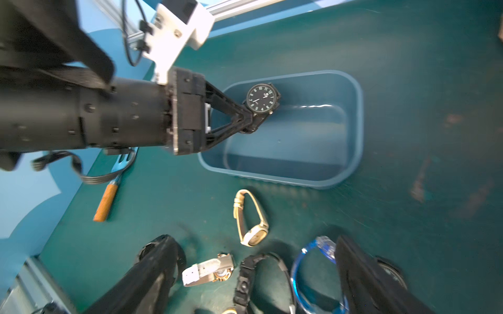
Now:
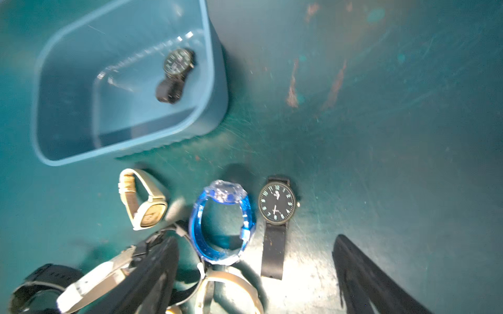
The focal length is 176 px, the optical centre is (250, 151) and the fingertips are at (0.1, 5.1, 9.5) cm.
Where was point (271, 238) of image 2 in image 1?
out of view
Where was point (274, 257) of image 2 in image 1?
out of view
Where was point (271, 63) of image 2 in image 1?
[398, 152]
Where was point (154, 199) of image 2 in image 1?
[263, 225]
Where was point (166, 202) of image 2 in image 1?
[267, 231]
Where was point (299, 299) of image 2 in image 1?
out of view
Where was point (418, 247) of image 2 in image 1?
out of view
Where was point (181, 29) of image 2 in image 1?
[327, 101]
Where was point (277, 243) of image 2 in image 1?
out of view
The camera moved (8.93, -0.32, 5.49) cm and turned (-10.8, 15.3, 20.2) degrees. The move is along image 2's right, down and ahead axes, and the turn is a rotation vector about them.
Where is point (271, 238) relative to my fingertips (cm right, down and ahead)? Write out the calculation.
Match in image 1: out of view, so can't triangulate
Depth by eye ≈ 18.5 cm
Right of the camera ≈ 2.3 cm
Down from the camera ≈ 8.5 cm
From the fingertips = (right, down, depth) − fingertips = (2.3, 8.5, 18.5) − (0.1, 5.1, 9.5) = (2.2, 3.4, 9.0) cm
Between the fingers? no
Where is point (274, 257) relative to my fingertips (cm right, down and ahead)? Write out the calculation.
Match in image 1: out of view, so can't triangulate
Depth by eye ≈ 18.2 cm
Right of the camera ≈ 2.5 cm
Down from the camera ≈ 10.2 cm
From the fingertips = (right, down, depth) − fingertips = (2.5, 10.2, 18.2) − (0.1, 5.1, 9.5) = (2.4, 5.1, 8.7) cm
Between the fingers? no
